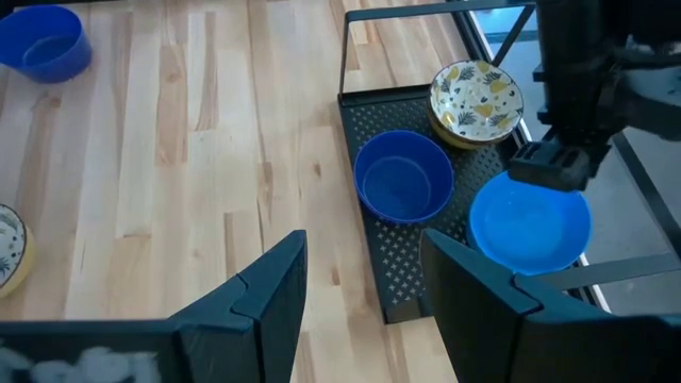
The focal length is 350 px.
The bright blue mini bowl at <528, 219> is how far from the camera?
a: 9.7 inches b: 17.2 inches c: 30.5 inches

b: 17.2 inches

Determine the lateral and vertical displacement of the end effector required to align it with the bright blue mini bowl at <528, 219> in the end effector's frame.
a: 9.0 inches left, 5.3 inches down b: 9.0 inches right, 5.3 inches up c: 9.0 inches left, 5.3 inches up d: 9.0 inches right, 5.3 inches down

d: 9.0 inches right, 5.3 inches down

